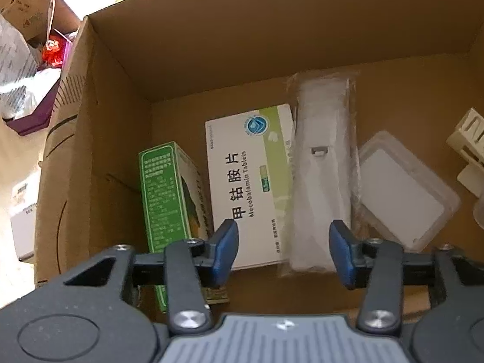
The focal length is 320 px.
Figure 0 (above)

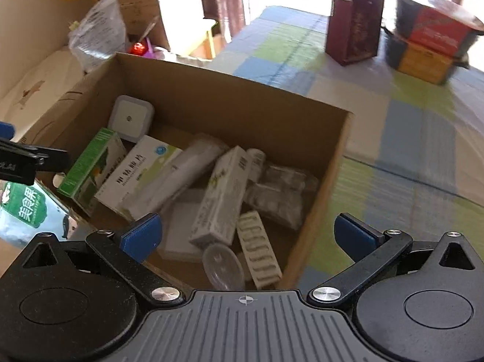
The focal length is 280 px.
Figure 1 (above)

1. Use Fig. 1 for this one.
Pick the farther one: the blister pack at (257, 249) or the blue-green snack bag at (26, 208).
the blue-green snack bag
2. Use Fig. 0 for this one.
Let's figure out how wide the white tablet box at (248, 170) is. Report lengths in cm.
5.9 cm
